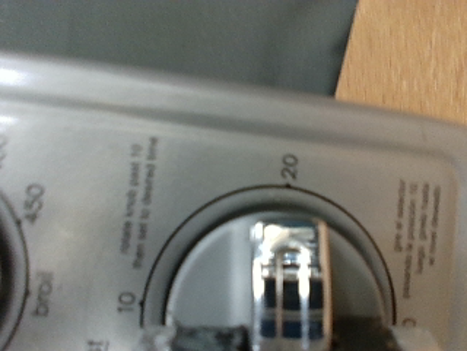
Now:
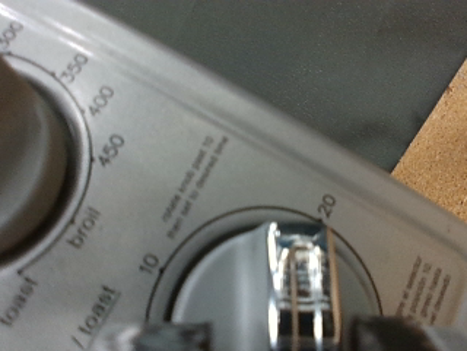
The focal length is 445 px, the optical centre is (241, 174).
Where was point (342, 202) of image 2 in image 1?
[304, 156]
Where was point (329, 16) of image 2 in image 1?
out of view
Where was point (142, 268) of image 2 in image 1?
[120, 309]
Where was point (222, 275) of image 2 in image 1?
[204, 288]
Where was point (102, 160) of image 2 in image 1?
[30, 217]
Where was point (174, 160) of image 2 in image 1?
[107, 185]
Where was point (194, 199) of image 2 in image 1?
[147, 218]
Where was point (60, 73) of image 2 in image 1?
out of view
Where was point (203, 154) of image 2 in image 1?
[137, 166]
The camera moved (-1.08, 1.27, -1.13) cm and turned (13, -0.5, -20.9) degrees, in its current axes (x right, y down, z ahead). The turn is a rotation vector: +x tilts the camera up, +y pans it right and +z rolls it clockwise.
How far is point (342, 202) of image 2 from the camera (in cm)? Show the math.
Match in image 1: (304, 156)
Lens distortion: small
Without the rotation = (304, 156) rotated by (-13, 0.5, 20.9) degrees = (293, 281)
Shift in y = 281 − 202 = 79 px
Pixels from centre = 281 − 174 = 107 px
Depth = (focal length × move down − pixels from centre × move ahead) ÷ shift = (445 × 1.27 − 107 × (-1.13)) ÷ 79 = (565.15 − (-120.91)) ÷ 79 = 686.06 ÷ 79 = 8.7 cm
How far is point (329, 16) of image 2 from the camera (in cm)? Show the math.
Match in image 1: out of view, so can't triangulate
Estimated depth ≈ 35.4 cm
